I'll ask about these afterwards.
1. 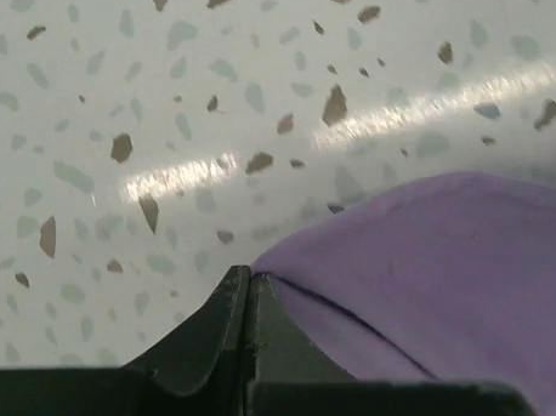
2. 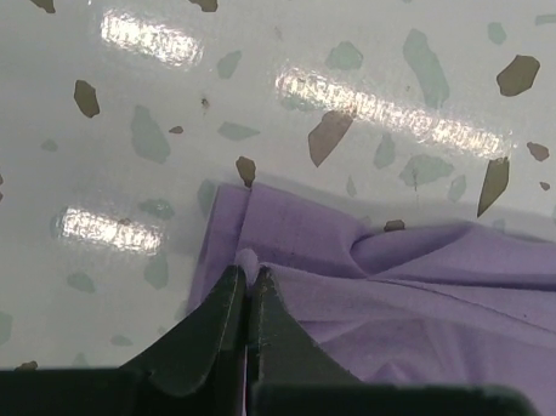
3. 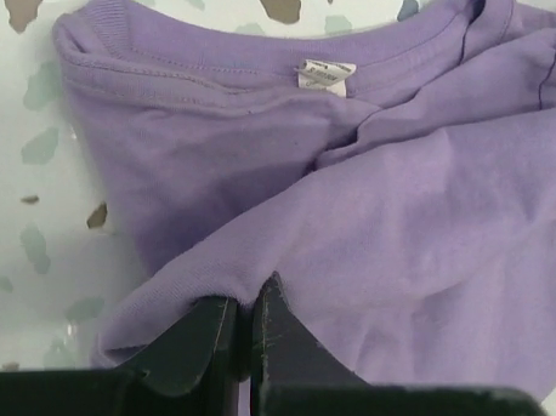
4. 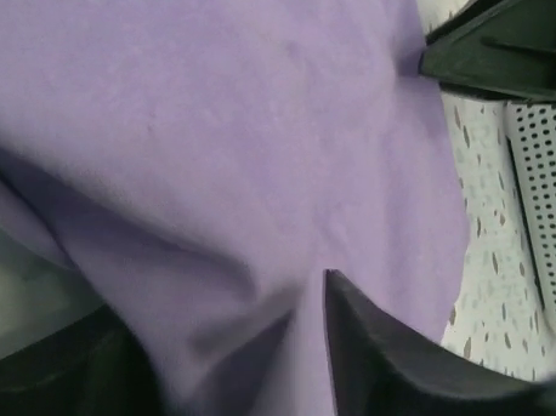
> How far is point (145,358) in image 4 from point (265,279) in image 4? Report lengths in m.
~0.045 meters
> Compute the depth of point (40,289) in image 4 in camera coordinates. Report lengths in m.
~0.121 meters
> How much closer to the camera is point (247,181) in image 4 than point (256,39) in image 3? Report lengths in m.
0.039 meters
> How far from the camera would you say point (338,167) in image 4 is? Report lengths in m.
~0.205 meters
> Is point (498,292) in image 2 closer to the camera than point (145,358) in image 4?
No
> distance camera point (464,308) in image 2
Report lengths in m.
~0.195 meters
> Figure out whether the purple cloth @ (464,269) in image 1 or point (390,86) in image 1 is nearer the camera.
The purple cloth @ (464,269) in image 1
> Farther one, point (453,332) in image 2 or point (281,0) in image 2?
Point (453,332) in image 2
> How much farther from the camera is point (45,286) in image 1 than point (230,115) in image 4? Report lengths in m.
0.171 meters
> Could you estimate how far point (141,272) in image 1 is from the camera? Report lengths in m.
~0.314 meters
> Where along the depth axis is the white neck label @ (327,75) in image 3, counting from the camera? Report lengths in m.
~0.200 meters
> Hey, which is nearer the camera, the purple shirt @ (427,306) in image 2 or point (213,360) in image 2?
Point (213,360) in image 2
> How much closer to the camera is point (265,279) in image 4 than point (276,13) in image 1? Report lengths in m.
0.150 meters
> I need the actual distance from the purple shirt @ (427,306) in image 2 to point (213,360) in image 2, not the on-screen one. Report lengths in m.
~0.137 meters
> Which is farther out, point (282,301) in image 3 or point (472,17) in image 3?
Point (472,17) in image 3
